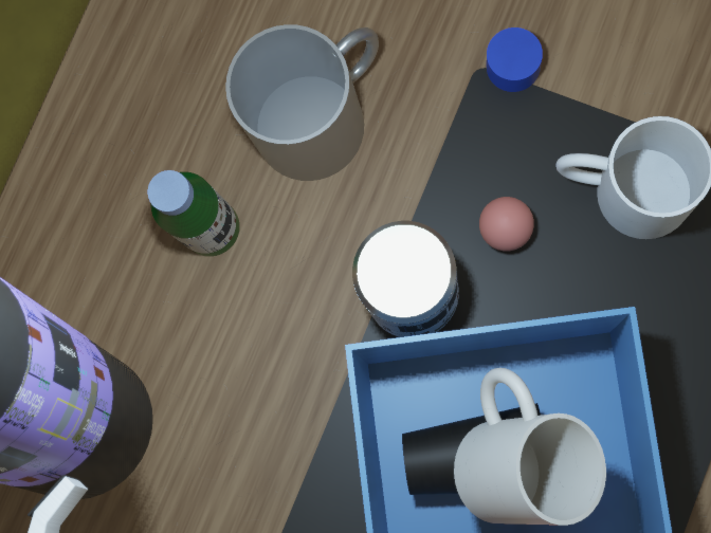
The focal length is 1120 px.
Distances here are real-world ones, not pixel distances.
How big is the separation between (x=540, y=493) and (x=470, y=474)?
0.217ft

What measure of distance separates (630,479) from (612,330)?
115mm

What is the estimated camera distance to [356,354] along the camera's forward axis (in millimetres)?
801

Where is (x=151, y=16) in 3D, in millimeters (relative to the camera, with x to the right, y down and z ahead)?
(-174, -214, 965)

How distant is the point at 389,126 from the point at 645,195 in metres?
0.215

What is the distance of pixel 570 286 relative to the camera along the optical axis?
885mm

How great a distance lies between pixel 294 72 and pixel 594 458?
0.399m

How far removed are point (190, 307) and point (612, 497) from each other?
14.40 inches

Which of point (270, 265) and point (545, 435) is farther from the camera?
point (270, 265)

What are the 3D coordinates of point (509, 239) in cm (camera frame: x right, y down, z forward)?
(11.8, -2.1, 86.0)

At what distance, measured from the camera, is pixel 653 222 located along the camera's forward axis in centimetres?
82.5

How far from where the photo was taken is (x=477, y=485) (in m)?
0.743

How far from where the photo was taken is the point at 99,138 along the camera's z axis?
0.951m

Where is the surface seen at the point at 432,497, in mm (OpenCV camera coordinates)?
(59, 179, 866)

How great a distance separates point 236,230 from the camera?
91.4 centimetres

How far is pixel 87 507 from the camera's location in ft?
2.951

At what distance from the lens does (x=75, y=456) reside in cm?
57.3

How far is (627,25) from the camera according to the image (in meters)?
0.919

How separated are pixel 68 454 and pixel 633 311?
39.0 centimetres
